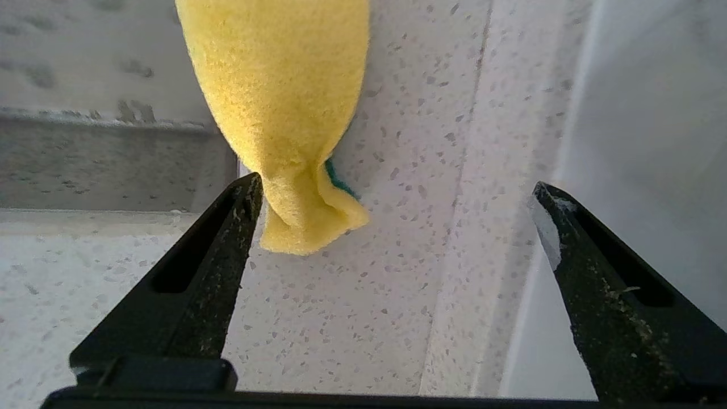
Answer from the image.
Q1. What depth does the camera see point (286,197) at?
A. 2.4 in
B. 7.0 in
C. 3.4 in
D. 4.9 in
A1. D

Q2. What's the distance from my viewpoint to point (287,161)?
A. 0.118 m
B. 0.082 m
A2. A

